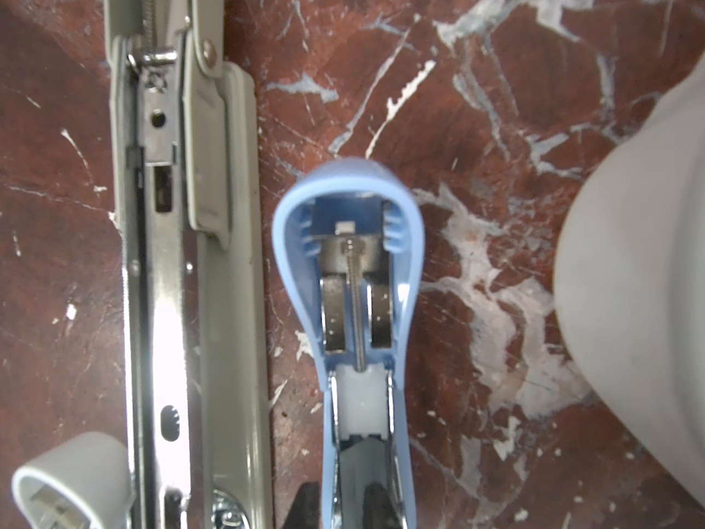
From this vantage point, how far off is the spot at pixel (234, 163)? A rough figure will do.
11 centimeters
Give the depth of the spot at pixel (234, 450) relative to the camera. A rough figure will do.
11 centimeters
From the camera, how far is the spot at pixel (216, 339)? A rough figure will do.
10 centimeters
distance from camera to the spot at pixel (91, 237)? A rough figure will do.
12 centimeters
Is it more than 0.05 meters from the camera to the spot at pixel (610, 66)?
yes
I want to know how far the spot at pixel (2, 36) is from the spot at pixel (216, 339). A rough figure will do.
12 centimeters
